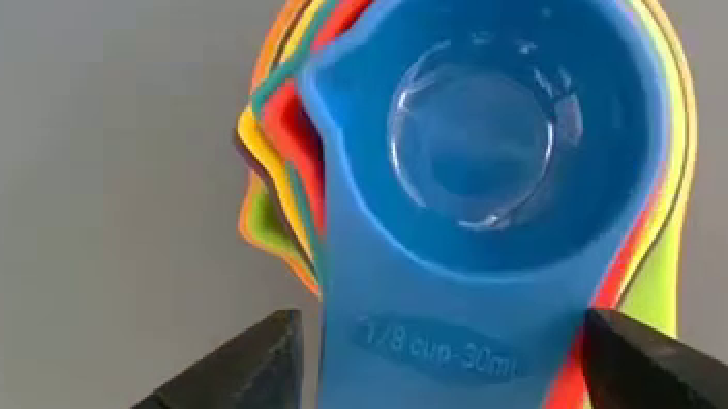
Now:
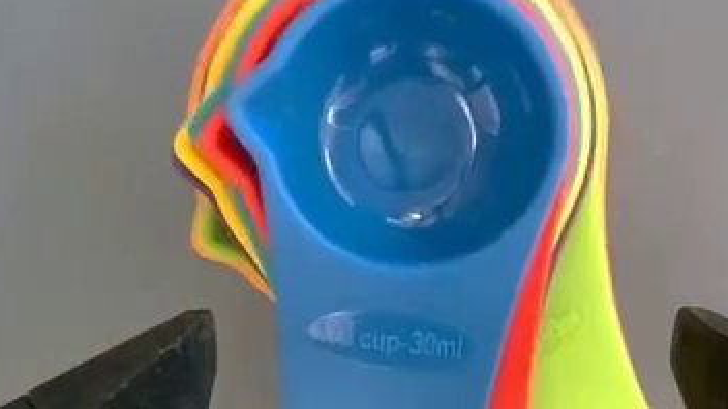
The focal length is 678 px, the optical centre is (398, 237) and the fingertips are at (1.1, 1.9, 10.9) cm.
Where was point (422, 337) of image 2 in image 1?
[476, 351]
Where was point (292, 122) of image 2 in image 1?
[363, 103]
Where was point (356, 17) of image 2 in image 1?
out of view
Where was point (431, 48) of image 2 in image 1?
[521, 43]
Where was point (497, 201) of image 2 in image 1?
[572, 217]
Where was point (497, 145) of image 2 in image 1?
[576, 158]
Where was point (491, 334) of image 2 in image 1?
[549, 355]
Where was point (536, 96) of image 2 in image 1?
[630, 108]
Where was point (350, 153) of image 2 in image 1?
[418, 147]
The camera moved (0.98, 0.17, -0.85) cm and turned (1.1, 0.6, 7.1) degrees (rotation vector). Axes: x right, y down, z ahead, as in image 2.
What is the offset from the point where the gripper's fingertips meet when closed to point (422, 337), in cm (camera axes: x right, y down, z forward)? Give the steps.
Match in image 1: (476, 351)
Lens distortion: small
With the camera's turn undone = (476, 351) rotated by (-1.1, -0.6, -7.1) degrees = (483, 354)
Parallax in x = 483 - 422 = 61 px
Pixels from centre = 483 - 398 = 85 px
Depth = (focal length * move right - pixels from centre * move ahead) / parallax = (678 * 0.98 - 85 * (-0.85)) / 61 = (664.44 - (-72.25)) / 61 = 736.69 / 61 = 12.1 cm
Right of the camera = (x - centre x) * depth / focal length = (422 - 398) * 12.1 / 678 = 0.4 cm
Down from the camera = (y - centre y) * depth / focal length = (337 - 237) * 12.1 / 678 = 1.8 cm
Offset = (right, down, depth) - fingertips = (0.4, 1.8, 12.1) - (1.1, 1.9, 10.9) = (-0.7, -0.1, 1.2) cm
Between the fingers? maybe
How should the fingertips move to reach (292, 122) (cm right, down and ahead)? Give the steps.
Match in image 1: (363, 103)
Lens distortion: small
With the camera's turn undone = (363, 103) rotated by (-1.1, -0.6, -7.1) degrees = (341, 122)
Parallax in x = 341 - 292 = 49 px
Pixels from centre = 341 - 398 = -57 px
Depth = (focal length * move right - pixels from centre * move ahead) / parallax = (678 * 0.98 - (-57) * (-0.85)) / 49 = (664.44 - 48.45) / 49 = 615.99 / 49 = 12.6 cm
Right of the camera = (x - centre x) * depth / focal length = (292 - 398) * 12.6 / 678 = -2.0 cm
Down from the camera = (y - centre y) * depth / focal length = (122 - 237) * 12.6 / 678 = -2.1 cm
Offset = (right, down, depth) - fingertips = (-2.0, -2.1, 12.6) - (1.1, 1.9, 10.9) = (-3.1, -4.0, 1.7) cm
Between the fingers? no
